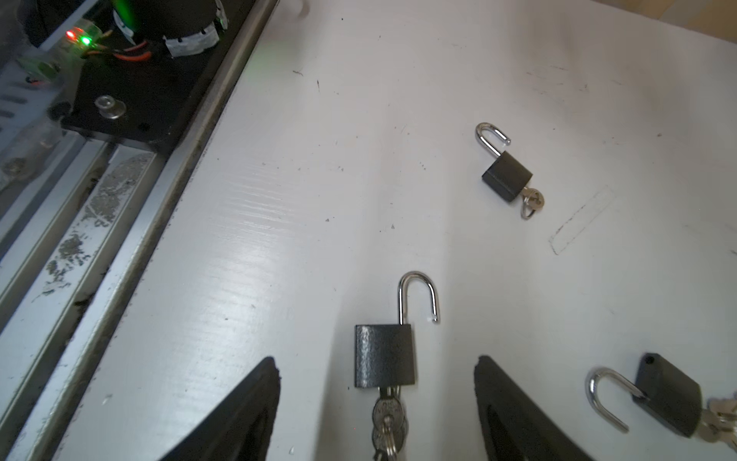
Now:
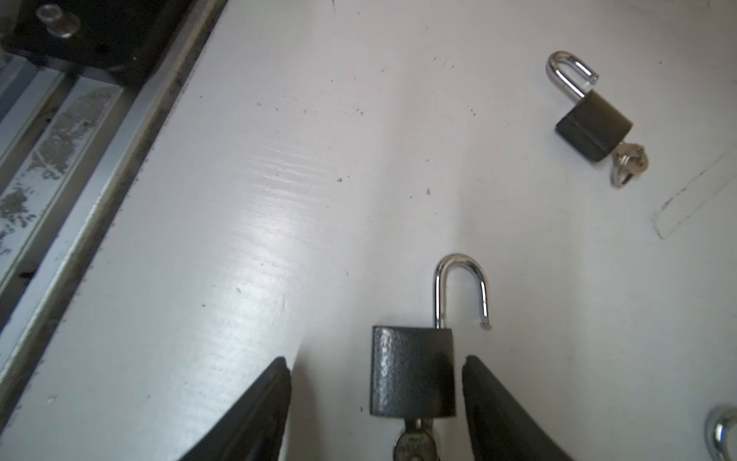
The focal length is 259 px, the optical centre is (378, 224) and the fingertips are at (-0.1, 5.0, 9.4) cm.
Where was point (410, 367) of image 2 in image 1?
[382, 351]
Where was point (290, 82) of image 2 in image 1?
[287, 146]
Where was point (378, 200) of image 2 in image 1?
[356, 234]
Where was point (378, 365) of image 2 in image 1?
[360, 352]
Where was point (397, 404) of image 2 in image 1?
[373, 377]
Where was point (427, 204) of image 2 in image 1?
[392, 235]
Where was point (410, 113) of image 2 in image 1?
[378, 169]
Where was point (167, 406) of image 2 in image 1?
[201, 397]
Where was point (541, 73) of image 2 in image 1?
[471, 137]
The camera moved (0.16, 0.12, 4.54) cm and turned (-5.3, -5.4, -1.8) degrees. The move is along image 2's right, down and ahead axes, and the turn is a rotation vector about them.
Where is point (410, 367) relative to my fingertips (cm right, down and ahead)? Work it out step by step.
In image 1: (382, 351)
Lens distortion: small
Corrected for the turn = (382, 351) rotated by (5.3, 5.4, 1.8) degrees = (402, 323)
Parallax in y = 323 − 367 = -44 px
Pixels from centre = 323 − 224 = 99 px
Depth = (focal length × move down − pixels from centre × move ahead) ÷ parallax = (259 × 0.12 − 99 × 4.54) ÷ (-44) = (31.08 − 449.46) ÷ (-44) = -418.38 ÷ (-44) = 9.5 cm
Right of the camera ≈ 1.2 cm
Down from the camera ≈ 4.9 cm
From the fingertips = (right, down, depth) − fingertips = (1.2, 4.9, 9.5) − (-0.1, 5.0, 9.4) = (1.3, -0.1, 0.1) cm
Would the fingertips close on that exact spot? yes
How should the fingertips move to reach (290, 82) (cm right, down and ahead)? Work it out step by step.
In image 1: (287, 146)
Lens distortion: small
Corrected for the turn = (287, 146) rotated by (5.3, 5.4, 1.8) degrees = (314, 119)
Parallax in y = 119 − 82 = 37 px
Pixels from centre = 119 − 224 = -105 px
Depth = (focal length × move down − pixels from centre × move ahead) ÷ parallax = (259 × 0.12 − (-105) × 4.54) ÷ 37 = (31.08 − (-476.7)) ÷ 37 = 507.78 ÷ 37 = 13.7 cm
Right of the camera ≈ -4.7 cm
Down from the camera ≈ -7.0 cm
From the fingertips = (right, down, depth) − fingertips = (-4.7, -7.0, 13.7) − (-0.1, 5.0, 9.4) = (-4.6, -12.0, 4.3) cm
Would the fingertips close on that exact spot? no
